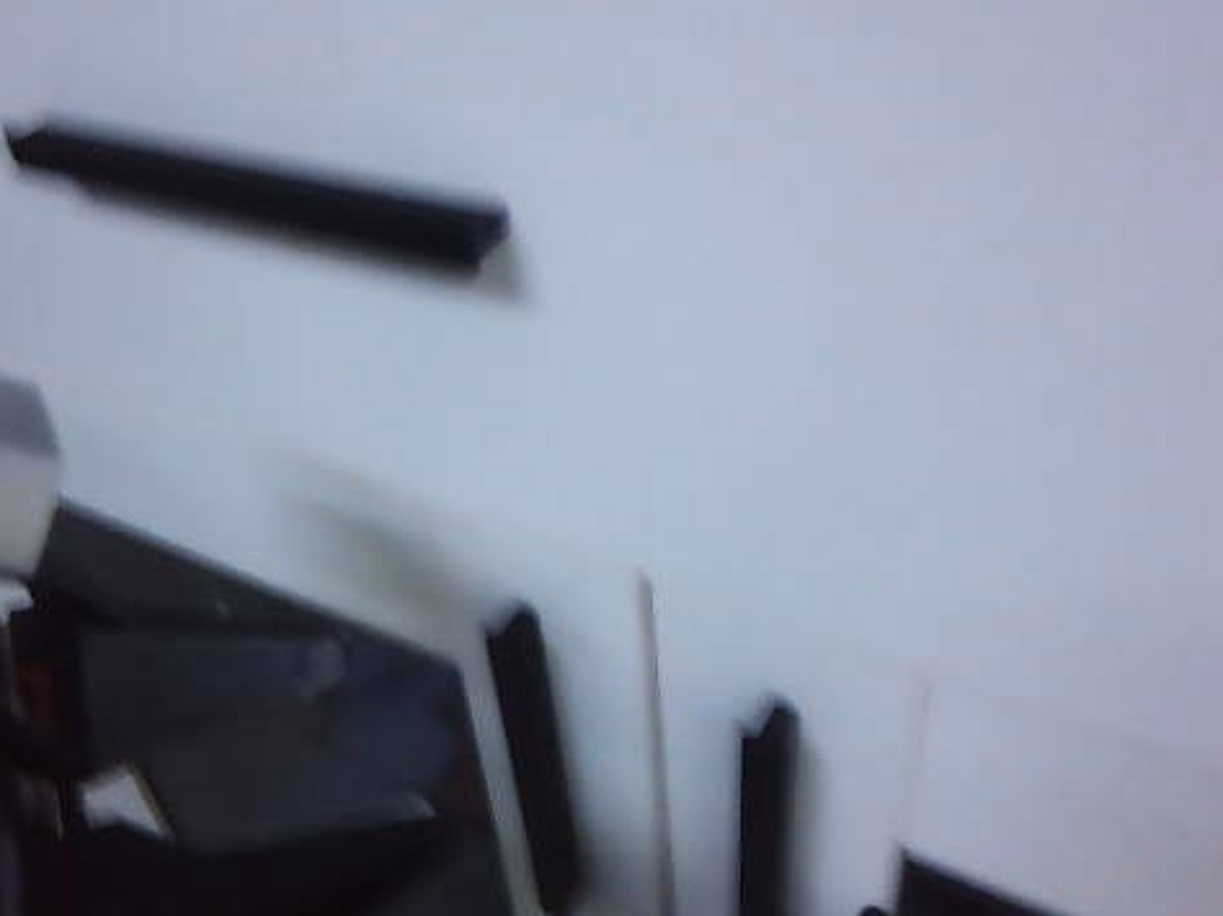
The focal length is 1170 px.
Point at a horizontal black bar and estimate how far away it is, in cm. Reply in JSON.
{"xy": [447, 236], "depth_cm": 23.7}
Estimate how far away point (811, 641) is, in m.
0.270
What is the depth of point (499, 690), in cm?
33.7
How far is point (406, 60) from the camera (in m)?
0.231
